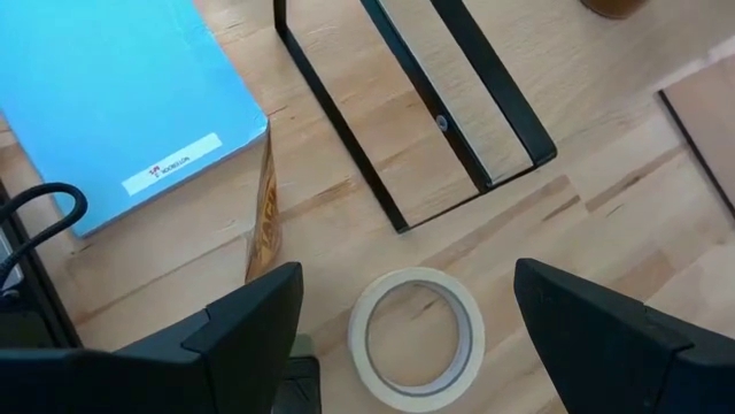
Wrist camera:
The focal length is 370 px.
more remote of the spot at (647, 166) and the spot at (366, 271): the spot at (647, 166)
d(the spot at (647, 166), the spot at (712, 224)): 8.6 centimeters
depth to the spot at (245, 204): 28.1 centimeters
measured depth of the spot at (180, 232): 26.9 centimeters
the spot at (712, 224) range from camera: 35.8 centimeters
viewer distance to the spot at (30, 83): 26.3 centimeters
